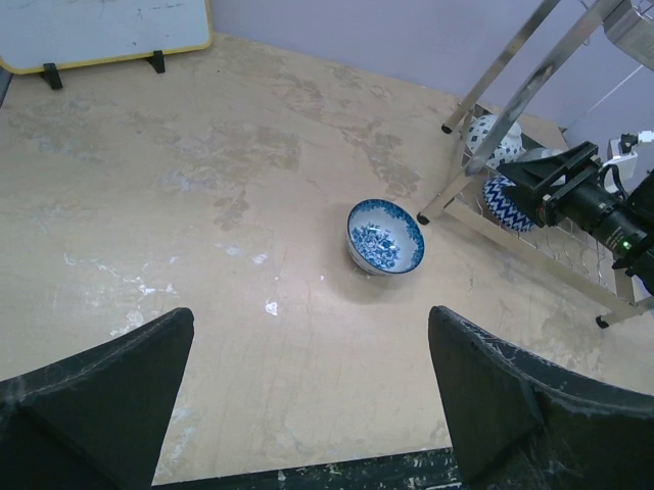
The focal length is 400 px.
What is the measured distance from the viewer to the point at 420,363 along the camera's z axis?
53.7 cm

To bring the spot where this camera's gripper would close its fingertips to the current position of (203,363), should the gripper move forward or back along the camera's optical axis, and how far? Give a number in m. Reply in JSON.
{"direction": "forward", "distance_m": 0.291}

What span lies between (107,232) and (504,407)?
1.619ft

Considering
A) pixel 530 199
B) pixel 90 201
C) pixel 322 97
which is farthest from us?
pixel 322 97

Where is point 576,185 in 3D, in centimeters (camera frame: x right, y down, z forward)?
(33.0, -8.5, 53.1)

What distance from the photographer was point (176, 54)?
0.644 metres

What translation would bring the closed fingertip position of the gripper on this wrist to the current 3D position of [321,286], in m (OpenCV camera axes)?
(-0.006, 0.026, 0.391)

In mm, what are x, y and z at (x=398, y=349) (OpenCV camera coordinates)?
(89, 136, 536)

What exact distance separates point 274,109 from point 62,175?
33.0 centimetres

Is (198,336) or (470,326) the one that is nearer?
(470,326)

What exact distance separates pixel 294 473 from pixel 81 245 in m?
0.350

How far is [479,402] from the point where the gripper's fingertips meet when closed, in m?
0.070

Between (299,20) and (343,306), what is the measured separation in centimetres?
53.0

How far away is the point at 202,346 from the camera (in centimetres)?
44.7

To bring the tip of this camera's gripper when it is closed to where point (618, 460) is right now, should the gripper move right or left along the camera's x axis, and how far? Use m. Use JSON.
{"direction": "right", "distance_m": 0.046}

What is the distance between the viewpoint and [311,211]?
0.592 meters

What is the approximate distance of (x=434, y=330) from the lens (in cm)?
13.8

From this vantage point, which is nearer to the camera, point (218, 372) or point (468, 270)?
point (218, 372)

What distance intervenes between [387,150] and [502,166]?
0.677 feet

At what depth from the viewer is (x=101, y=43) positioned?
1.799ft

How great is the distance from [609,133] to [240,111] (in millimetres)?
884

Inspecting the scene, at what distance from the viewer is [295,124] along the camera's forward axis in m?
0.668

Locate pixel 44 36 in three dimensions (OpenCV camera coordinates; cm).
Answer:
(-36.7, -27.1, 50.1)

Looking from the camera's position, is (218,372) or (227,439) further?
(218,372)

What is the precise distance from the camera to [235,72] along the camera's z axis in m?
0.675

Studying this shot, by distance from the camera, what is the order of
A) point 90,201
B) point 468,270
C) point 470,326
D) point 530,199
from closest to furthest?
point 470,326 → point 90,201 → point 530,199 → point 468,270

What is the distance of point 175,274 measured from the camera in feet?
1.555
